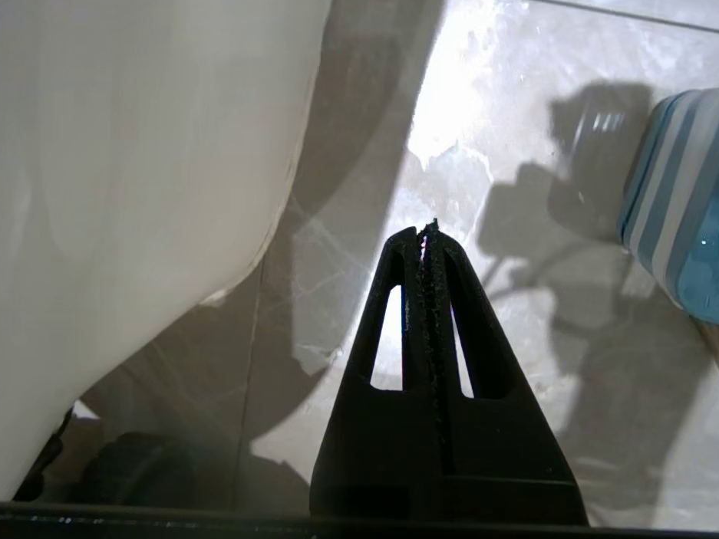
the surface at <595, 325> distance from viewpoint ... 0.392 m
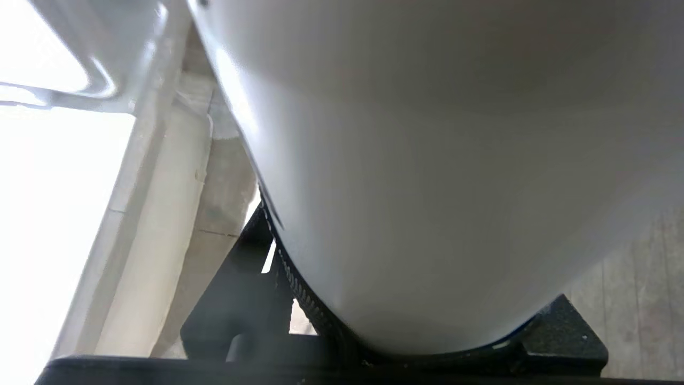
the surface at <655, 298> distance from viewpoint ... 0.705 m
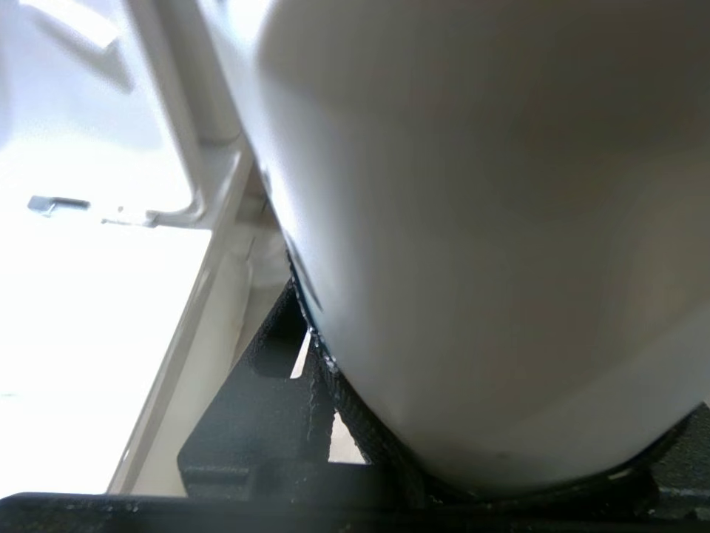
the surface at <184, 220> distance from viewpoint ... 0.431 m
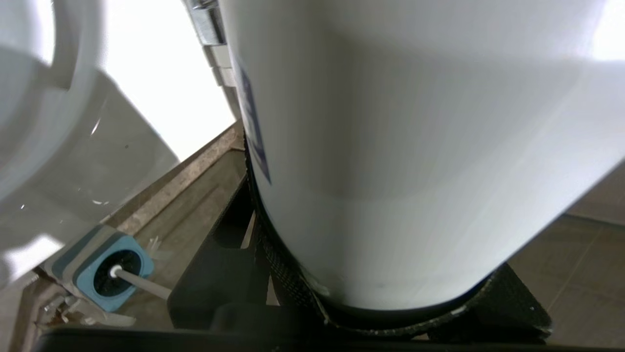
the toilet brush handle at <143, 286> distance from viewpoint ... 0.499 m
